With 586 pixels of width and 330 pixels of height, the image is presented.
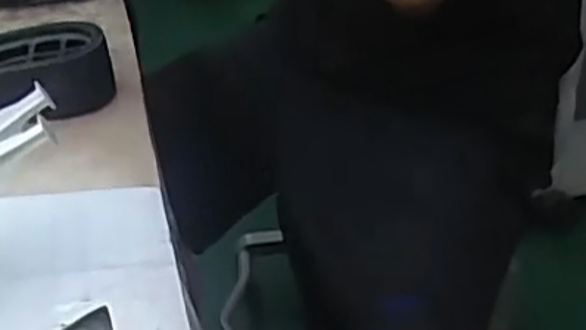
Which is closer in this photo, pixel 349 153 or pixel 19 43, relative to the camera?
pixel 19 43

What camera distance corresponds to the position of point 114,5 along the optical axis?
0.777 m

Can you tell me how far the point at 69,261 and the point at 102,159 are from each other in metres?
0.123

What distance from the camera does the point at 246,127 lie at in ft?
3.494

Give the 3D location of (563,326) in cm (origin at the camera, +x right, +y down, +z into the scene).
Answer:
(47.9, 28.7, 156.3)

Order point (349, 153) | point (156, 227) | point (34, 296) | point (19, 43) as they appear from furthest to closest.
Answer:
point (349, 153) → point (19, 43) → point (156, 227) → point (34, 296)

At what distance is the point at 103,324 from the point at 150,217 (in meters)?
0.104

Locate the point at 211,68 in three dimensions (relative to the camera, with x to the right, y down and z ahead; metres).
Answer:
(-0.098, -0.116, 1.040)

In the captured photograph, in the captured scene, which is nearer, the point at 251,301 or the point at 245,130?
the point at 245,130

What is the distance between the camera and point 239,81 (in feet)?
3.428

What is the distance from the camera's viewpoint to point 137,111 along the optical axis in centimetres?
62.6

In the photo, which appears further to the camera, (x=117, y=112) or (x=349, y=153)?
(x=349, y=153)

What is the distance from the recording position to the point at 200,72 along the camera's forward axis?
1.038m

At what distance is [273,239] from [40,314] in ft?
3.595

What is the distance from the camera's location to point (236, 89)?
1.045m

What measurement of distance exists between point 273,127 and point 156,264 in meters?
0.601

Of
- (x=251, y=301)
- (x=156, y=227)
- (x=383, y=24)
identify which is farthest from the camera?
(x=251, y=301)

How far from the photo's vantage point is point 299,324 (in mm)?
1542

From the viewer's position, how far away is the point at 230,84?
104.2 cm

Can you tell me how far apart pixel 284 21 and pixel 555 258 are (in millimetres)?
842

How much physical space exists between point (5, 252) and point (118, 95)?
18.5 centimetres

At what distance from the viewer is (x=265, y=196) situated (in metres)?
1.165

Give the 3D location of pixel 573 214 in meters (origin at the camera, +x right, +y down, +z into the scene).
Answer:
(0.530, 0.093, 1.665)
